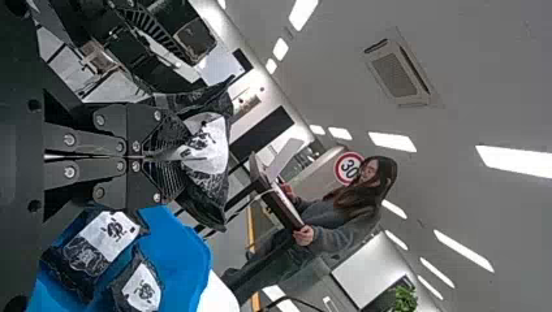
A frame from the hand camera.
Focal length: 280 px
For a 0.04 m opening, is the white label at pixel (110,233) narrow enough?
no

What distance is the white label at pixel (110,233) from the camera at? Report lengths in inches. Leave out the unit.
14.3

